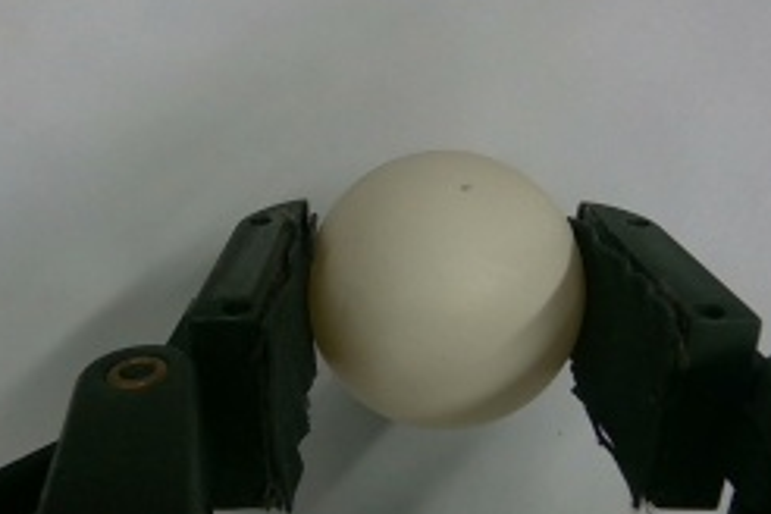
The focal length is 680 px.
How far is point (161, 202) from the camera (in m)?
0.147
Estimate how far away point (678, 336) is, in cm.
6.5
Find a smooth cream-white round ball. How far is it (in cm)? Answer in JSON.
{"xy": [446, 274], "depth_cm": 7.5}
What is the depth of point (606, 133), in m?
0.160
